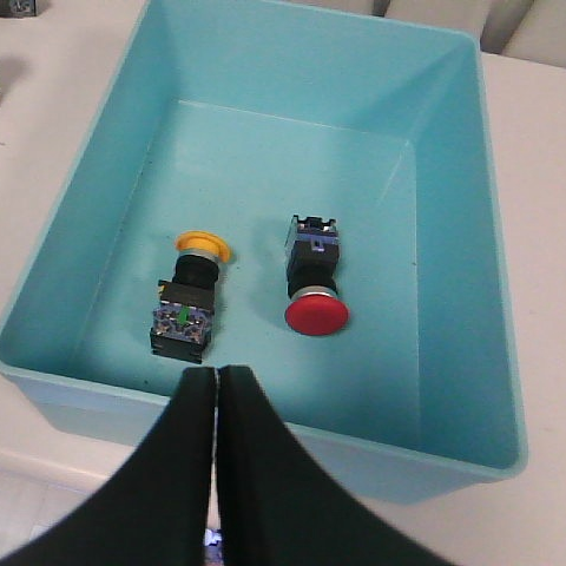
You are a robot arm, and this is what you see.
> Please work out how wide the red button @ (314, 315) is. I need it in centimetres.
3.8 centimetres
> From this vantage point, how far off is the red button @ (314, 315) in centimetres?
35.5 centimetres
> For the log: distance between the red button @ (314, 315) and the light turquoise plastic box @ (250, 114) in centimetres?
21.5 centimetres
